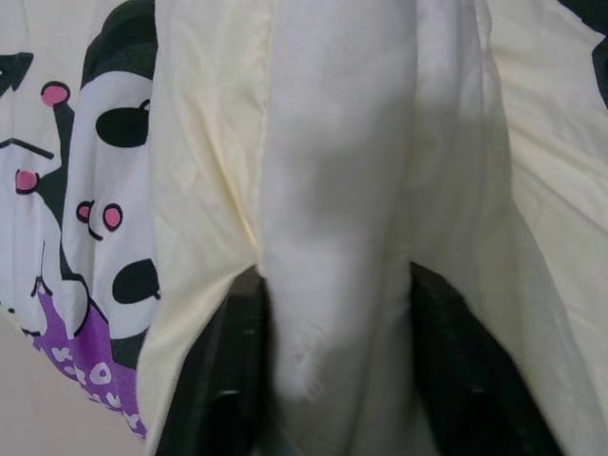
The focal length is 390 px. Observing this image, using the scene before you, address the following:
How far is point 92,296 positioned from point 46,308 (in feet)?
0.08

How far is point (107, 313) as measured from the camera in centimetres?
16.6

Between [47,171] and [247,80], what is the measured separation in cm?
12.3

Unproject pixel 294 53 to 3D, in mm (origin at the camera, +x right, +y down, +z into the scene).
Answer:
(-2, -37, 83)

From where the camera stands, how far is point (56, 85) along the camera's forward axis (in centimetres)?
17.6

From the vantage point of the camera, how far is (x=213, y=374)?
0.07m

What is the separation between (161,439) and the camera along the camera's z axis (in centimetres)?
6.3

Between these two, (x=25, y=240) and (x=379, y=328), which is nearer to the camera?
(x=379, y=328)

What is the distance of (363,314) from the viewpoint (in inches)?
3.11

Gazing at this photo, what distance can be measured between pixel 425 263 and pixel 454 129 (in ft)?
0.12

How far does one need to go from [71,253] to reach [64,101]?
0.225 ft

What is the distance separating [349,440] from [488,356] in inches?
1.29

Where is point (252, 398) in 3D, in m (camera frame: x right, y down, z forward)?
(-0.009, 0.030, 0.066)

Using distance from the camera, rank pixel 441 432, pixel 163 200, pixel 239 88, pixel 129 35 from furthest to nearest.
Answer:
pixel 129 35 > pixel 163 200 > pixel 239 88 > pixel 441 432

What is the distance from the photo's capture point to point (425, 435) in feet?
0.27

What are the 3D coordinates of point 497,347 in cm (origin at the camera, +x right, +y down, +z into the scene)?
(3.6, 2.3, 7.2)

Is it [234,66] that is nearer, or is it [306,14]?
[306,14]

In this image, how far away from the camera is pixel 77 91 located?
0.17m

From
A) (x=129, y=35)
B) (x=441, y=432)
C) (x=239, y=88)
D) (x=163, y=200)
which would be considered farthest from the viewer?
(x=129, y=35)

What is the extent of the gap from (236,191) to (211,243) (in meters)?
0.02

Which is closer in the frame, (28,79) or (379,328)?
(379,328)

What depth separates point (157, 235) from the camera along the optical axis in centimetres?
12.7

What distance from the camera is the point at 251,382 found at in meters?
0.07
